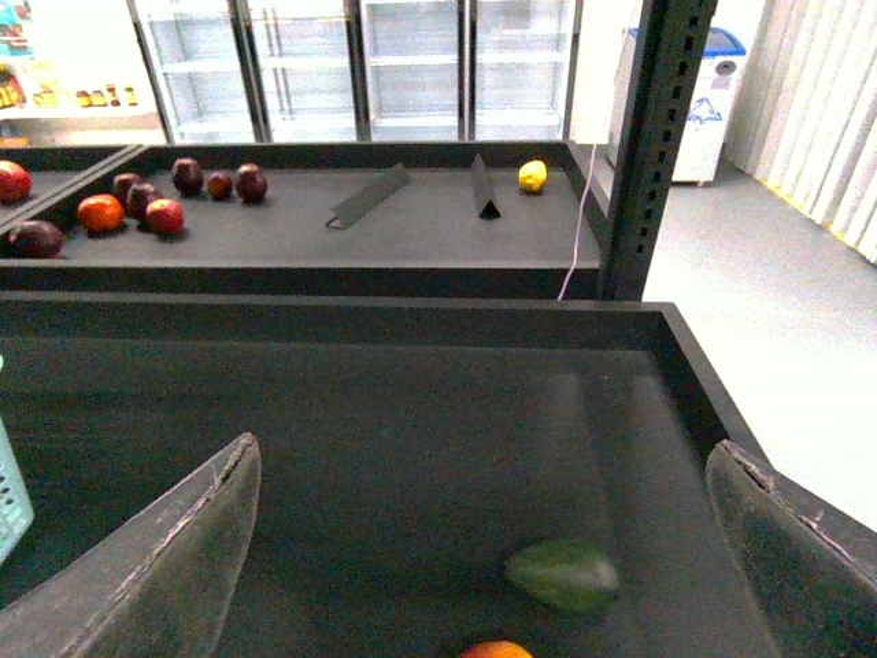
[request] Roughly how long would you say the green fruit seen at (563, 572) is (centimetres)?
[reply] Around 8.4 cm
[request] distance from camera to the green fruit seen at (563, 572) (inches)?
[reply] Around 18.0 in
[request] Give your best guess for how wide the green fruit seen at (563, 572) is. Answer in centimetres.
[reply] Around 5.8 cm
